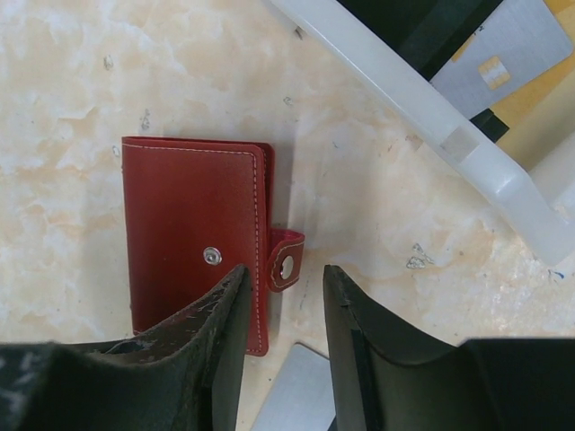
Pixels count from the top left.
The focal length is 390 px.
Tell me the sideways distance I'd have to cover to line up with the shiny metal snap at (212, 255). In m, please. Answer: Left: 0.035 m.
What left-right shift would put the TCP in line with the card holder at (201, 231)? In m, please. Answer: Left: 0.039 m.
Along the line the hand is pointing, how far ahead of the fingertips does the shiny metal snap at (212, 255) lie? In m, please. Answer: ~0.021 m.
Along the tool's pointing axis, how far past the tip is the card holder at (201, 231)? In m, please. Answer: ~0.027 m.
